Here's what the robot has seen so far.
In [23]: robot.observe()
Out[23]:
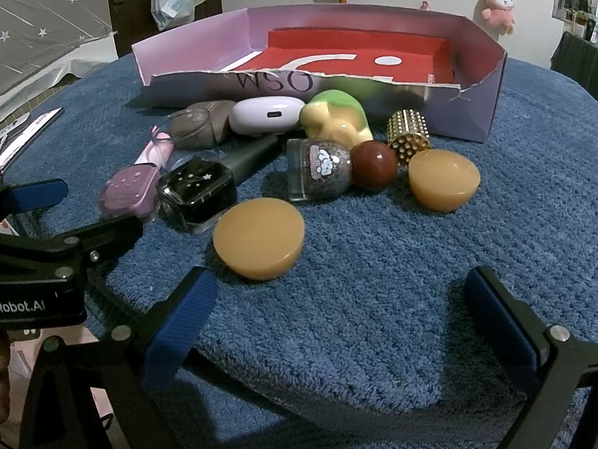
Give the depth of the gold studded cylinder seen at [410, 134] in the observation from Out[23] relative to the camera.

6.3 inches.

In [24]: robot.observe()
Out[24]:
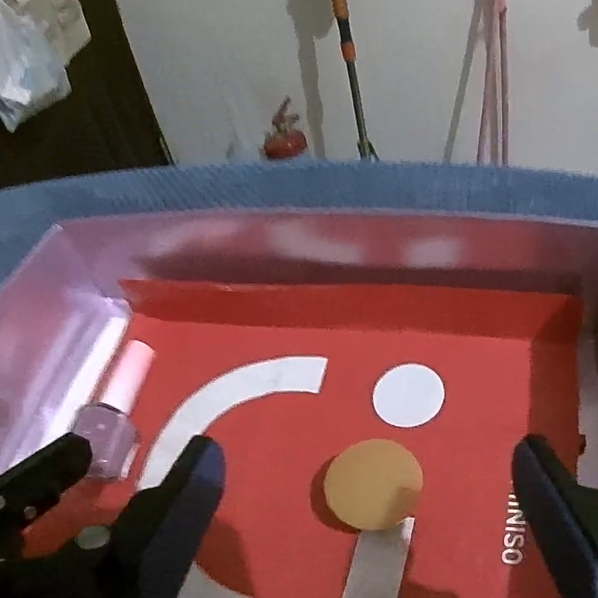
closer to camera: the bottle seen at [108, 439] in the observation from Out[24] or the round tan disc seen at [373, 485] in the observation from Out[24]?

The round tan disc.

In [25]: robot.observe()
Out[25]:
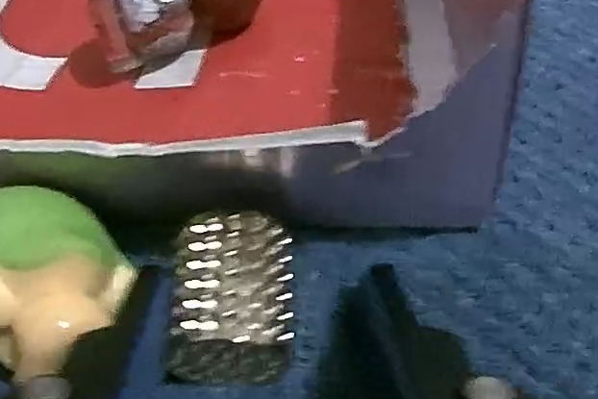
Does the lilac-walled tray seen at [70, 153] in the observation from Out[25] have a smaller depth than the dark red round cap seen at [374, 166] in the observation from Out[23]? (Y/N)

Y.

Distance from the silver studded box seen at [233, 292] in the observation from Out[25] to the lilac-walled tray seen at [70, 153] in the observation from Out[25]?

1.7 inches.

